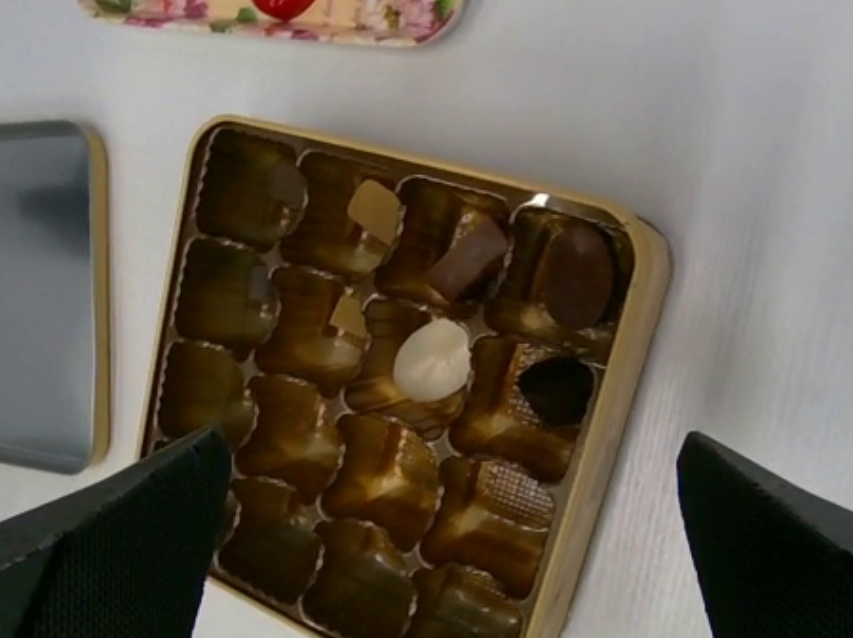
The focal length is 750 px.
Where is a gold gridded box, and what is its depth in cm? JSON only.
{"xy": [643, 300], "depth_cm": 22.8}
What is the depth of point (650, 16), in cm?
26.5
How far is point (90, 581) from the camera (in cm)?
9.4
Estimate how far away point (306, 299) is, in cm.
29.3
